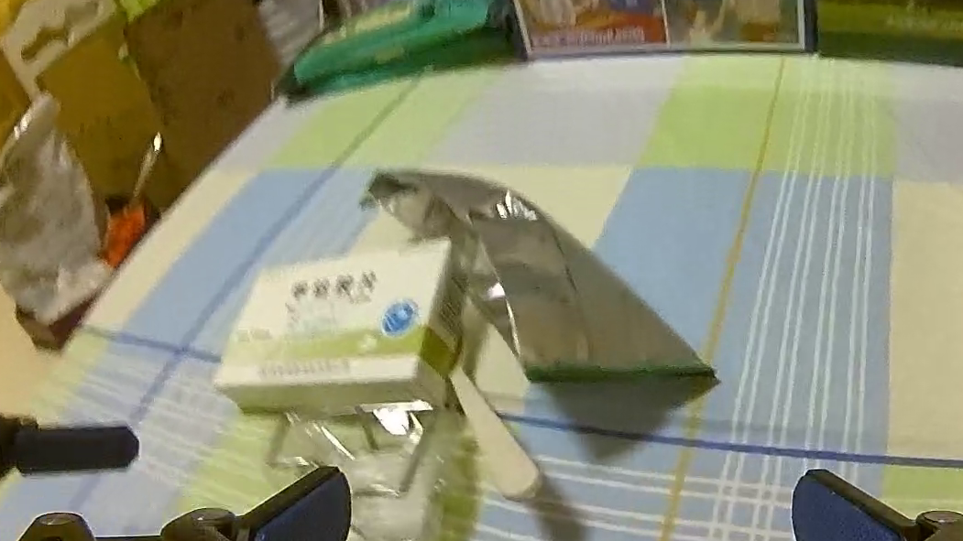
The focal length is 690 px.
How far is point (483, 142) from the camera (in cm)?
44.0
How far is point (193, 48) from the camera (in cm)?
102.3
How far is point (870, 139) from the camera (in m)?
0.36
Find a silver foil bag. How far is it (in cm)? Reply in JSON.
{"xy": [560, 307], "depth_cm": 24.9}
